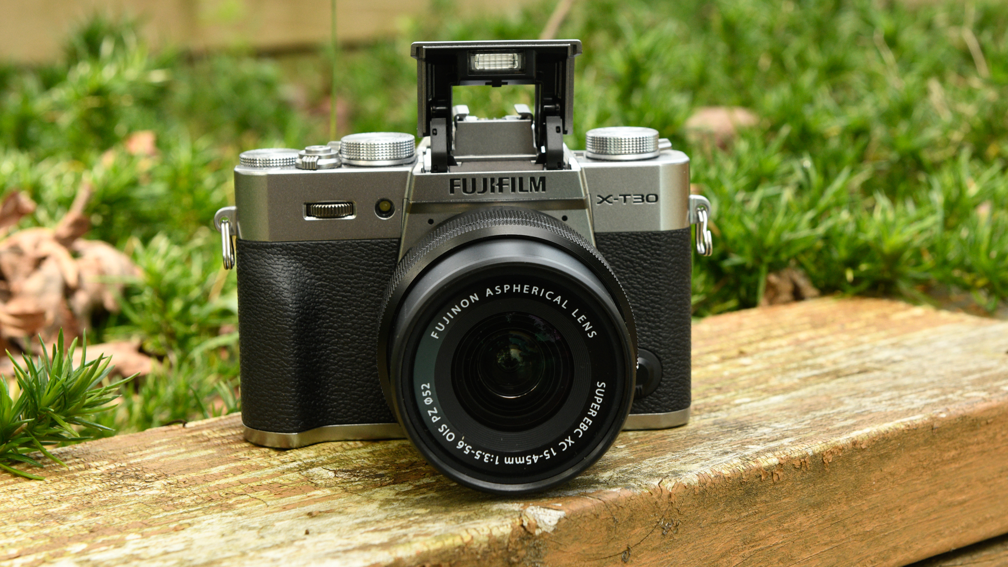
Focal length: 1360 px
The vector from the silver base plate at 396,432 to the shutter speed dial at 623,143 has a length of 9.5 cm.
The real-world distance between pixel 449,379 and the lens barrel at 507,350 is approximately 1.6 cm.
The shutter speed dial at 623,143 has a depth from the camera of 34.4 cm.
